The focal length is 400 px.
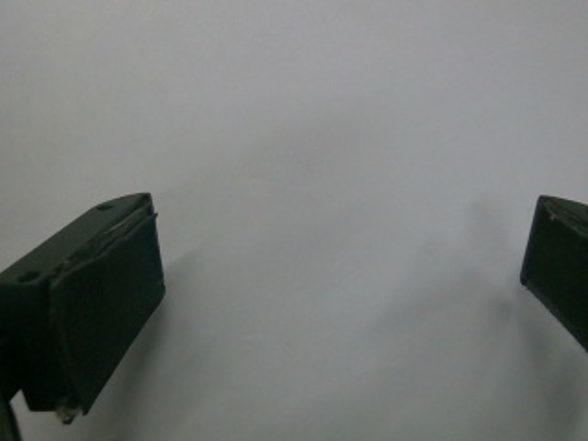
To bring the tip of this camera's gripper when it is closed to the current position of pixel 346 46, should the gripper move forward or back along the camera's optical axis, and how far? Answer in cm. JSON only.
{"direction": "forward", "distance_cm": 3.6}

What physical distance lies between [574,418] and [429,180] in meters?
0.071

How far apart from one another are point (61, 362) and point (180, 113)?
87 millimetres

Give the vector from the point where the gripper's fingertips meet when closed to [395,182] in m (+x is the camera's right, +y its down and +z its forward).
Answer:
(0.014, -0.018, 0.005)

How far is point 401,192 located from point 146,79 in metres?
0.094

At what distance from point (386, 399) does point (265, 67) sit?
0.113 metres

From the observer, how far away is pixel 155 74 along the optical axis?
5.51 inches

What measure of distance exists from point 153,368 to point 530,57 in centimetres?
16.6

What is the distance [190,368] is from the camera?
0.327 ft

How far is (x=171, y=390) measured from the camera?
98 millimetres

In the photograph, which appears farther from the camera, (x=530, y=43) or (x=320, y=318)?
(x=530, y=43)

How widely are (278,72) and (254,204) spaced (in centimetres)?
5.5

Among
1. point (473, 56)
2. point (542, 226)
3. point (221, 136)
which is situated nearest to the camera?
point (542, 226)

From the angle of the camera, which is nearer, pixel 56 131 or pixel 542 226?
pixel 542 226

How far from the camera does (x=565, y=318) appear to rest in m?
0.079

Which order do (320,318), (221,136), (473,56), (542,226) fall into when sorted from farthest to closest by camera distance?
1. (473,56)
2. (221,136)
3. (320,318)
4. (542,226)

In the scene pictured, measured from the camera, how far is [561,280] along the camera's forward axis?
0.262 feet

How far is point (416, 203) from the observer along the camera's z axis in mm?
114

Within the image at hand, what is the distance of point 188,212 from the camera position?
112 mm

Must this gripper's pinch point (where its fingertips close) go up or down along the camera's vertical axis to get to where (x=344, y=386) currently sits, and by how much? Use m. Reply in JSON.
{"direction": "down", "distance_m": 0.035}

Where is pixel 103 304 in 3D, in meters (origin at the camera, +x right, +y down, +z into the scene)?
(-0.035, 0.015, 0.074)

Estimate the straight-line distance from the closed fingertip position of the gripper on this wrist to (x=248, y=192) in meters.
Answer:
0.033

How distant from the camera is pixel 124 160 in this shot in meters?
0.121

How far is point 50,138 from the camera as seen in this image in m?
0.125

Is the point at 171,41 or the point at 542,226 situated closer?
the point at 542,226

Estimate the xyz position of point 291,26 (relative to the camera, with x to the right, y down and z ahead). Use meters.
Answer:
(-0.001, -0.075, 0.154)

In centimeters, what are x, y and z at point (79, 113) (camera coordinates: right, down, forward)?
(-6.9, -3.5, 13.1)
